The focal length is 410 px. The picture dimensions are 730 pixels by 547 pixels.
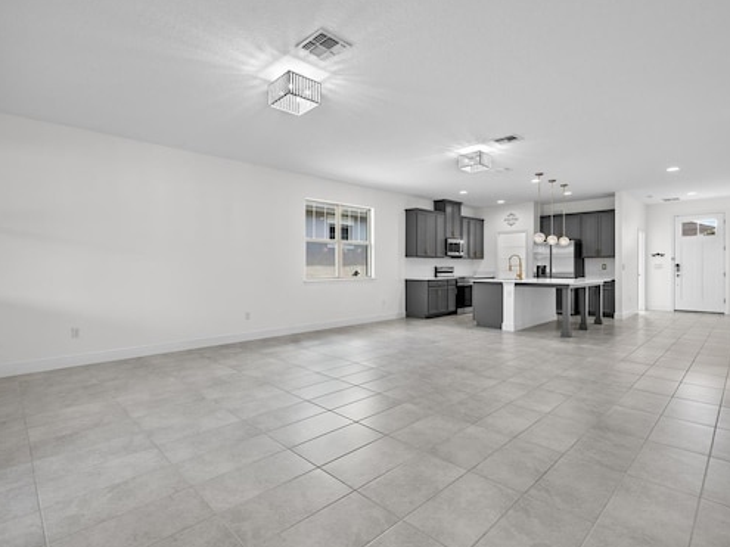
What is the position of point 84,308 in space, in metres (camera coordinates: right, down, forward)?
(-3.26, 0.41, 4.56)

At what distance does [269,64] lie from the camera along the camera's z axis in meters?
3.13

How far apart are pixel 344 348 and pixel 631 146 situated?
4652 millimetres

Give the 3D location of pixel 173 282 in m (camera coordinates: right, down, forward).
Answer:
(-2.57, 0.12, 5.31)

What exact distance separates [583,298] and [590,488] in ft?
19.9

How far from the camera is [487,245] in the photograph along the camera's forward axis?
36.3 feet

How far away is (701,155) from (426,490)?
6.44 m

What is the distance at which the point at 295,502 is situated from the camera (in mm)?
1992

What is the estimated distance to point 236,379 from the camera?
405 cm

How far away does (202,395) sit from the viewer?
355 cm

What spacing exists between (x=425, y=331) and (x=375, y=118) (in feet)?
13.0

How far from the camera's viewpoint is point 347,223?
26.0ft

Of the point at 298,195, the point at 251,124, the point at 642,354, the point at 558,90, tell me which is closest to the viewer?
the point at 558,90

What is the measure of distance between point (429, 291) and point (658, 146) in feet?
15.1

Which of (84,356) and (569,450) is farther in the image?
(84,356)

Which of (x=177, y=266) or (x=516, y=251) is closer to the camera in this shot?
(x=177, y=266)

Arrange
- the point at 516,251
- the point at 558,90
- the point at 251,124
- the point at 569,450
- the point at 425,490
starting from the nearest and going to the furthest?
1. the point at 425,490
2. the point at 569,450
3. the point at 558,90
4. the point at 251,124
5. the point at 516,251

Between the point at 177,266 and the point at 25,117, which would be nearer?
the point at 25,117

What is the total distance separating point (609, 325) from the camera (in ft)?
26.1

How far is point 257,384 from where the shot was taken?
391cm

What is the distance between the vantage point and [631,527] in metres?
1.84

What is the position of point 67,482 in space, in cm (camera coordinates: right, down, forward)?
(-162, 113, 213)

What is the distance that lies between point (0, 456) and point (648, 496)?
3677mm
